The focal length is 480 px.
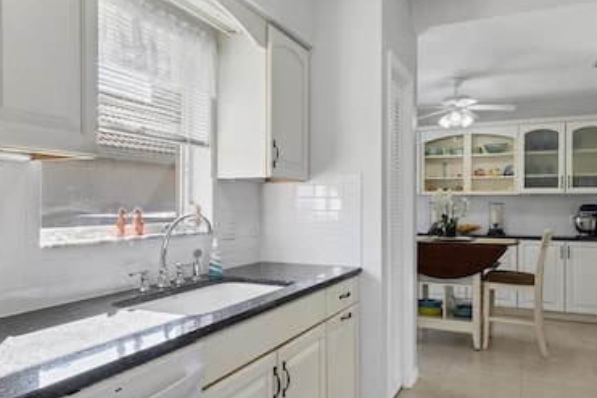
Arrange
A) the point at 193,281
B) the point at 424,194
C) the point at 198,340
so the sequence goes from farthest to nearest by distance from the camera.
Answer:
the point at 424,194
the point at 193,281
the point at 198,340

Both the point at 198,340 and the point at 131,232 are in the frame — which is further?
the point at 131,232

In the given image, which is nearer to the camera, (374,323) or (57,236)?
(57,236)

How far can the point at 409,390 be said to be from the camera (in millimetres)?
3208

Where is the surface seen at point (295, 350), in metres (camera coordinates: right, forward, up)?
(-0.01, 1.94, -0.61)

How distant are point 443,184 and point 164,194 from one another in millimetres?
4336

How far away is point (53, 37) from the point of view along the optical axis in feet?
4.42

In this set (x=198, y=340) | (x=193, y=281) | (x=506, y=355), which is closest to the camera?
(x=198, y=340)

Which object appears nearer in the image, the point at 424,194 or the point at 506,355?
the point at 506,355

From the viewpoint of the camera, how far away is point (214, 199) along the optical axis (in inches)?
101

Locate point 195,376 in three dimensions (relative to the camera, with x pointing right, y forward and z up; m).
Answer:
(-0.28, 1.34, -0.49)

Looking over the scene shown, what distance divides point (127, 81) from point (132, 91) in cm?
4

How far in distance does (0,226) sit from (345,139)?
5.83ft

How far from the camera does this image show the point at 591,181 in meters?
5.11

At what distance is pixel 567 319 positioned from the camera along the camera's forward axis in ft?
16.5

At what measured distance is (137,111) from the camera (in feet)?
7.21

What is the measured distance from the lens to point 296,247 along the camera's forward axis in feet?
9.29

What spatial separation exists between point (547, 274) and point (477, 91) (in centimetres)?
212

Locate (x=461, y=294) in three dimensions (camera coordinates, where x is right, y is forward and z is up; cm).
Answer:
(189, 556, -110)

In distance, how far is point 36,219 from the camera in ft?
5.33

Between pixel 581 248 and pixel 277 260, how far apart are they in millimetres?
3705

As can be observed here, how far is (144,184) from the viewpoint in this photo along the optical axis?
2289 mm

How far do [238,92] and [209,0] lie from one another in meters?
0.54
